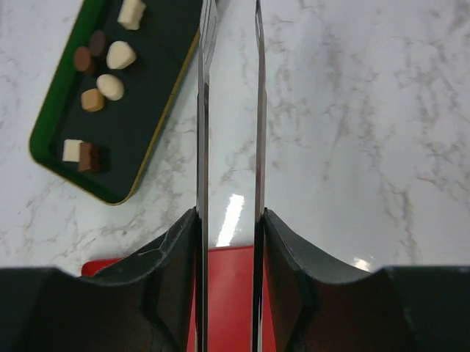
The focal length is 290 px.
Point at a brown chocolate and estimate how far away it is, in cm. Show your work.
Pixel: (84, 62)
Edges: (77, 48), (89, 74)
Span in the image = √((89 − 77)² + (74 − 48)²) = 29 px
Real span ≈ 3.9 cm
Depth = focal length × real span / span in the image = 290 × 3.9 / 29 = 39.0 cm
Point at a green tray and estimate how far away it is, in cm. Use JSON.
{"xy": [126, 127], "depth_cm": 36.1}
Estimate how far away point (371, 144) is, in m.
0.277
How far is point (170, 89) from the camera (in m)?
0.346
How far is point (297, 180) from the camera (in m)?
0.295
